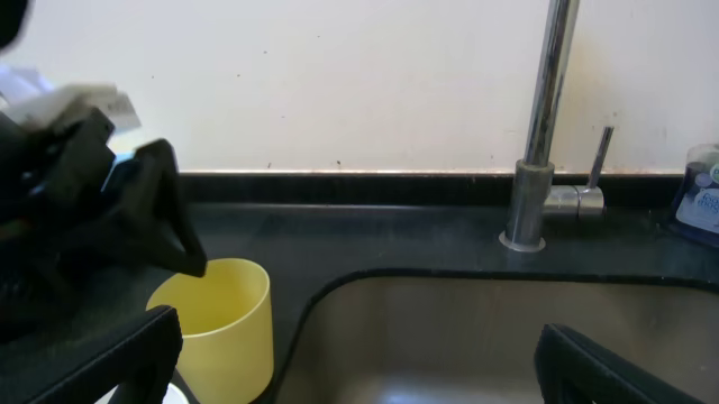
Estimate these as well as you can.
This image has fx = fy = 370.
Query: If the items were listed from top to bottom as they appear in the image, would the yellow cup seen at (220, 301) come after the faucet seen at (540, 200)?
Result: yes
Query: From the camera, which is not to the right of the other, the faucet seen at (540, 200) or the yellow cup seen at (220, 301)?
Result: the yellow cup
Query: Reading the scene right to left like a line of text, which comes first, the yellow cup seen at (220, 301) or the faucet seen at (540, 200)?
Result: the faucet
